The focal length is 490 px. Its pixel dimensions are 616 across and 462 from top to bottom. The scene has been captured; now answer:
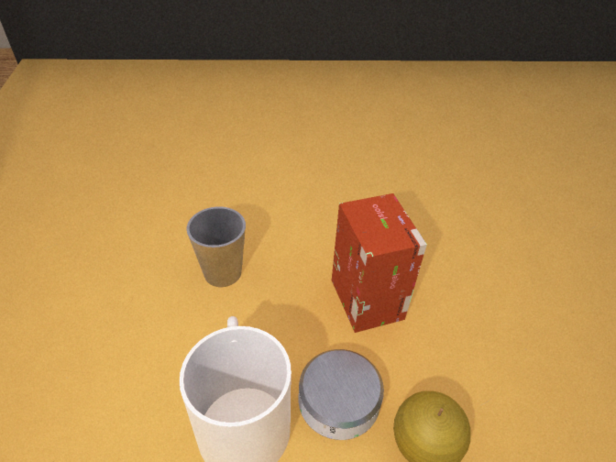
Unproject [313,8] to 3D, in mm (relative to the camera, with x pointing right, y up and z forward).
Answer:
(12, 442, 979)

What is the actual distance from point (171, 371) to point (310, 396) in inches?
6.20

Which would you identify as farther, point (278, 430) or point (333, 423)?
point (333, 423)

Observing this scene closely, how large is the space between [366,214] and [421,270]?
16.5cm

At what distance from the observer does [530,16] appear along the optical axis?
3.351ft

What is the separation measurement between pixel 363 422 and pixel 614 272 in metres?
0.424

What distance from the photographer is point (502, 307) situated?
604mm

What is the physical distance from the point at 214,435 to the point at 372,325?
239 mm

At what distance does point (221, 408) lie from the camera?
1.642 ft

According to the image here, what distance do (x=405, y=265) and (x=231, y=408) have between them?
22.9 cm

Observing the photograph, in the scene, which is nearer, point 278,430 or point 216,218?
point 278,430

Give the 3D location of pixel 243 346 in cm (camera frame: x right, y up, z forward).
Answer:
(-6.0, -10.7, 45.9)

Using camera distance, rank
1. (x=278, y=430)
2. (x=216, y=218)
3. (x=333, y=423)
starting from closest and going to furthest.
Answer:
1. (x=278, y=430)
2. (x=333, y=423)
3. (x=216, y=218)

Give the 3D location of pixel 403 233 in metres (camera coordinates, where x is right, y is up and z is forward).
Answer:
(0.098, -0.002, 0.503)

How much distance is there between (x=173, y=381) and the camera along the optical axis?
52.4 cm

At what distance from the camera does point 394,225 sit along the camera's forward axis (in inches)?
20.10

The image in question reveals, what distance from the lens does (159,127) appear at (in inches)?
33.69

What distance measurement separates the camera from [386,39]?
1.035 m

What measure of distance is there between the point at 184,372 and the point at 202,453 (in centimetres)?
9.7

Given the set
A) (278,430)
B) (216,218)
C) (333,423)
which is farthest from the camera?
(216,218)

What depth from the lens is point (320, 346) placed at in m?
0.558

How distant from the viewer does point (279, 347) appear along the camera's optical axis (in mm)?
428
